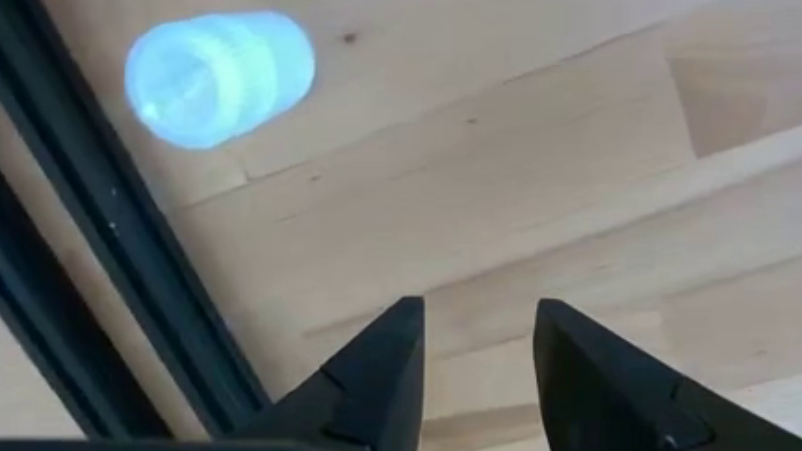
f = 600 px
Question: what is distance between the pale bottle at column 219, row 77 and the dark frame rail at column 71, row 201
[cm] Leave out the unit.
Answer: 10

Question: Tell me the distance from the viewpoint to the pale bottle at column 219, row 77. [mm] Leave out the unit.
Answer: 154

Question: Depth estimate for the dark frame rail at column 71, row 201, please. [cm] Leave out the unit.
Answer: 22

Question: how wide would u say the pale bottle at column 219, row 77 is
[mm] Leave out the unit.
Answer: 35

